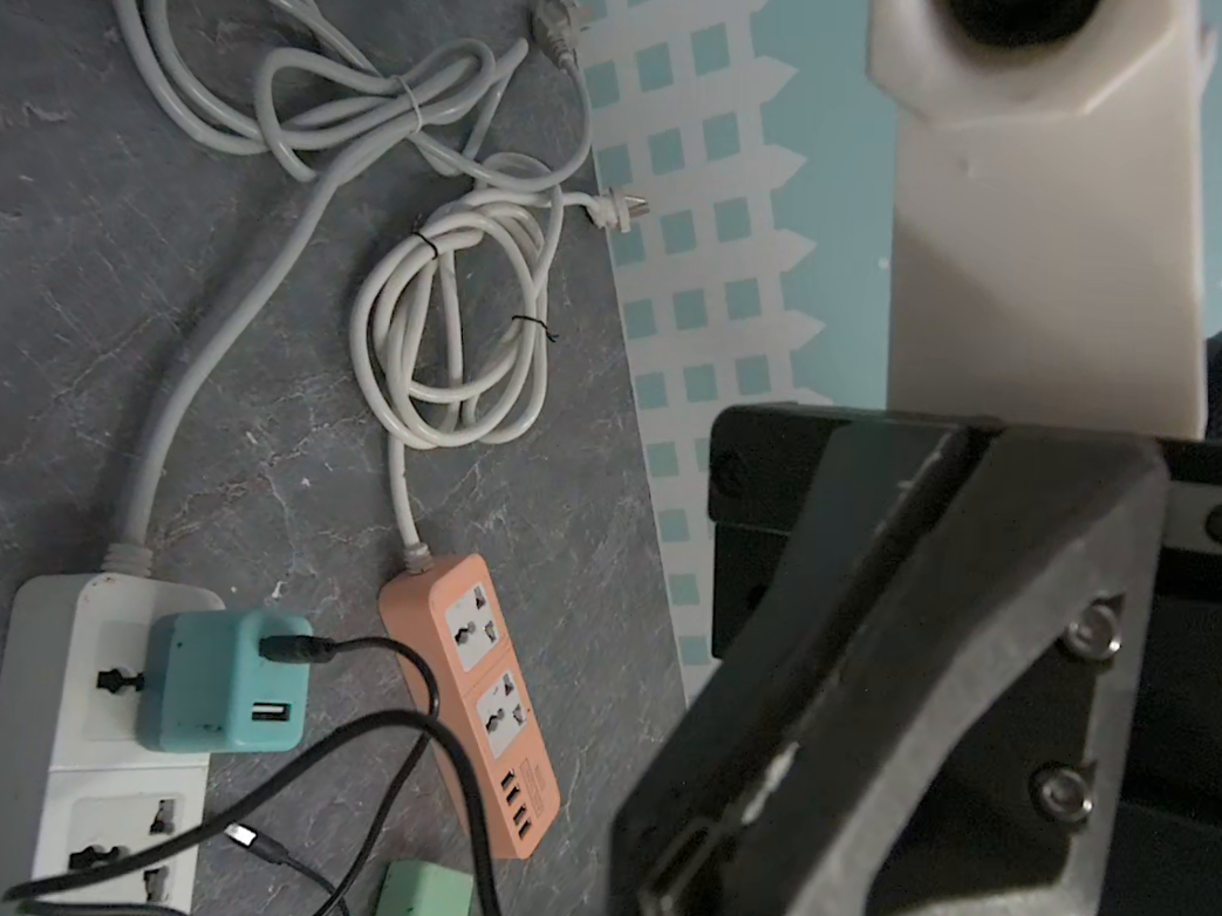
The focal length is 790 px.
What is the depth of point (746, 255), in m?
0.660
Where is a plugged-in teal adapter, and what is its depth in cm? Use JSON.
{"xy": [223, 703], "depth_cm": 23.0}
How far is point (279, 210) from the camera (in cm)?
34.3
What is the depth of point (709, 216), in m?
0.662
